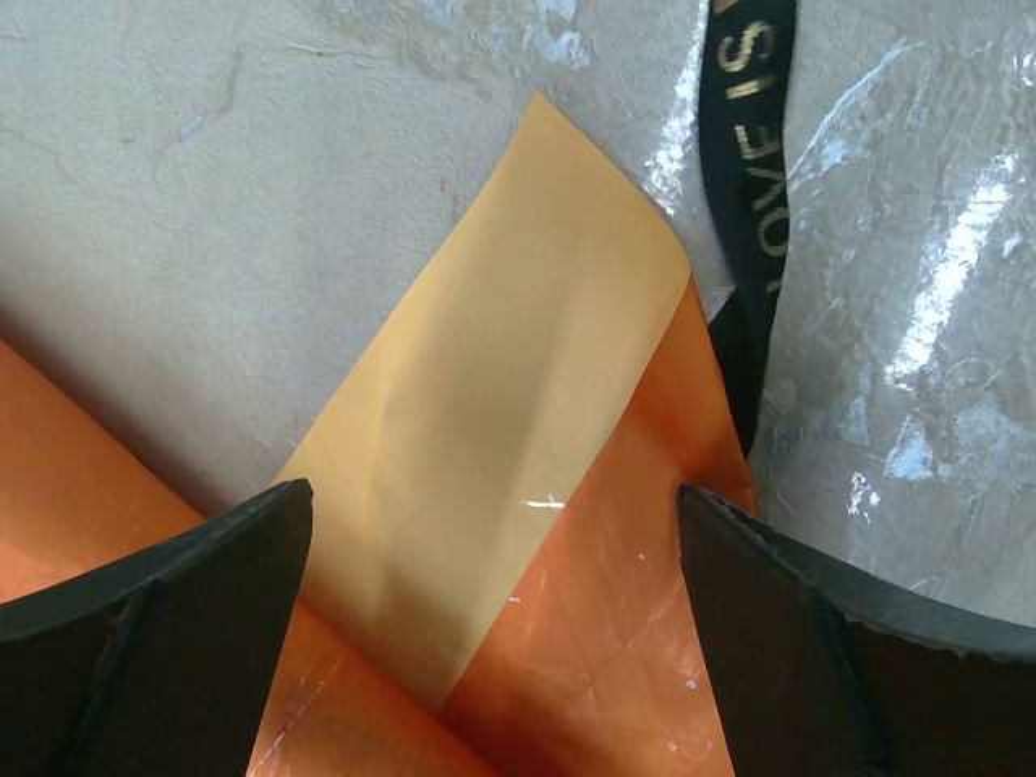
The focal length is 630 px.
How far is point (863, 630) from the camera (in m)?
0.07
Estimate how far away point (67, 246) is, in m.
0.20
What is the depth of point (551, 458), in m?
0.16
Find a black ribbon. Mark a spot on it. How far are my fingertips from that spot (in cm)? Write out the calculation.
Where the fingertips would meet: pixel (493, 498), depth: about 14.8 cm
Black ribbon: pixel (750, 39), depth: about 12.7 cm
Forward = object depth - fingertip depth = 12.7 - 14.8 = -2.1 cm
Right of the fingertips: about 5.3 cm
Down from the fingertips: about -9.7 cm
Straight-line distance = sqrt(forward^2 + right^2 + down^2) = sqrt((-2.1)^2 + 5.3^2 + (-9.7)^2) = 11.3 cm
